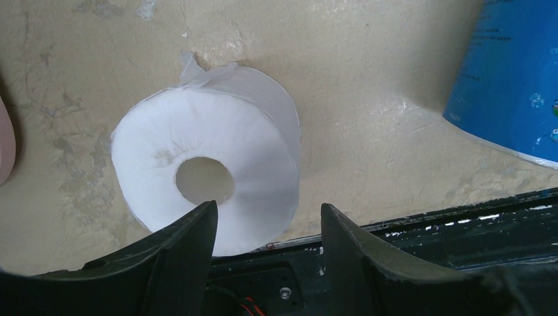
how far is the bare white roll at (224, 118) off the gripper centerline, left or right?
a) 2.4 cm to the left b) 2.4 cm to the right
a) 2.4 cm to the left
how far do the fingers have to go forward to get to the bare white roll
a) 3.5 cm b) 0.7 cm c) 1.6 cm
a) 3.5 cm
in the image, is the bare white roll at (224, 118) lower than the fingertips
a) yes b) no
b) no
